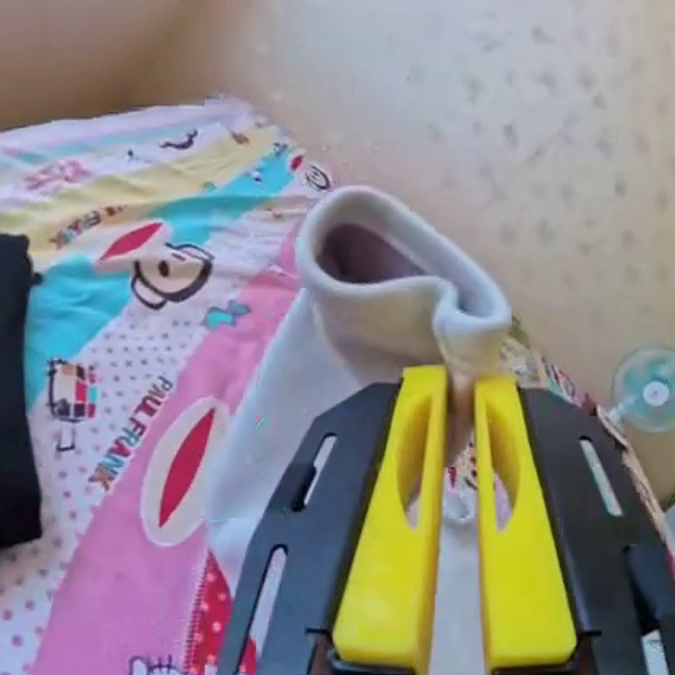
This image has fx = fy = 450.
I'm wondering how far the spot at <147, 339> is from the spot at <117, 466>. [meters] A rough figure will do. About 0.25 m, straight-line.
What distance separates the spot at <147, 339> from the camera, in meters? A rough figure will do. The spot at <147, 339> sits about 0.76 m away.
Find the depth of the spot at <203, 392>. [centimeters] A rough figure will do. 76 cm, roughly.
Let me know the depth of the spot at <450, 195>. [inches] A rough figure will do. Around 75 in.
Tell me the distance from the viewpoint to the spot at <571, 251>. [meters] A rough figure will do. About 1.89 m from the camera.
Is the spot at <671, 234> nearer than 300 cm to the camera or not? Yes
